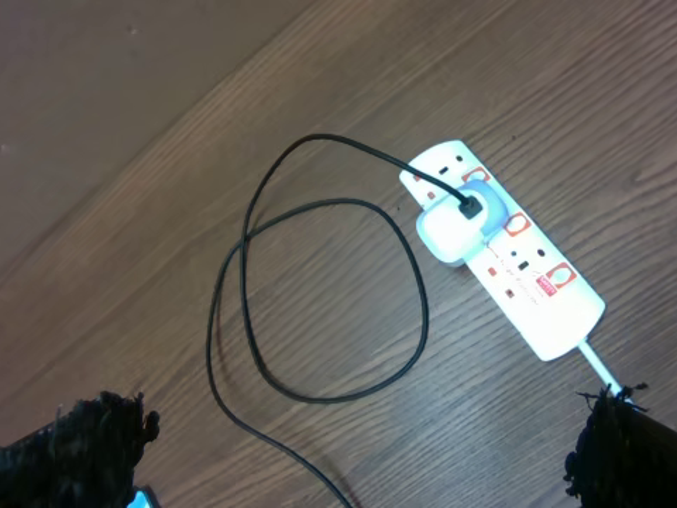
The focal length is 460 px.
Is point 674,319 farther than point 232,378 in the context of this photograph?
No

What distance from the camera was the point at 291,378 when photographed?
1.465 ft

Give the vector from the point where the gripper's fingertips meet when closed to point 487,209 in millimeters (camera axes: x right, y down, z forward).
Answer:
(109, -69, 251)

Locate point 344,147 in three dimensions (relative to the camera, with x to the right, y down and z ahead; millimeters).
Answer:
(7, -111, 476)

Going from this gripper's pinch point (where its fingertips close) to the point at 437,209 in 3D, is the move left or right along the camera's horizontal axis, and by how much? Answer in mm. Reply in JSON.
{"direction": "right", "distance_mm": 74}

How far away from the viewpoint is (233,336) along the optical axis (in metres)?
0.481

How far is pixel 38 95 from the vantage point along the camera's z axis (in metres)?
0.478

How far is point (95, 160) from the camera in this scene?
571 millimetres

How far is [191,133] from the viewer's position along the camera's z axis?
0.563 m

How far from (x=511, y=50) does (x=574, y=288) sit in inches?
9.36

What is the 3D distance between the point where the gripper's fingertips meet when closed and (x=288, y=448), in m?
0.367

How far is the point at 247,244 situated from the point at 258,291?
0.176 feet

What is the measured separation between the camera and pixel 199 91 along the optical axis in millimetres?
560

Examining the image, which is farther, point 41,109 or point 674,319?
point 41,109

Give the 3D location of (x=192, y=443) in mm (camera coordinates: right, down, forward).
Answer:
(-148, 193, 475)

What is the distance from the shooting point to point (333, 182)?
0.473 meters

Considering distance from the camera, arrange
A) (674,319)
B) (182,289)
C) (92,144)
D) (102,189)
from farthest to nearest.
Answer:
(102,189) > (92,144) > (182,289) > (674,319)

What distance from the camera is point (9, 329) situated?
2.023 feet

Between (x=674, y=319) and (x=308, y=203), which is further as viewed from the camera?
(x=308, y=203)

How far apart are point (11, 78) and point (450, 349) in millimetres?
484

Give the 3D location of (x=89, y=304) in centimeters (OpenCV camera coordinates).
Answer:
(-29.9, 6.0, 57.0)

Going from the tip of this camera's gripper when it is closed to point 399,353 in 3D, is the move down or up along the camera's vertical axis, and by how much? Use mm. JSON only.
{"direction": "down", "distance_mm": 55}

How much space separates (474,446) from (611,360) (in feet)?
0.423

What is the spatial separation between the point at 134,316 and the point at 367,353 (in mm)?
285

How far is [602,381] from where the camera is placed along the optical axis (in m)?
0.344

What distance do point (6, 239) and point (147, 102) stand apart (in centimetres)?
26.4

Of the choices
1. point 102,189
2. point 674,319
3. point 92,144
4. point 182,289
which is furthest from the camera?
point 102,189
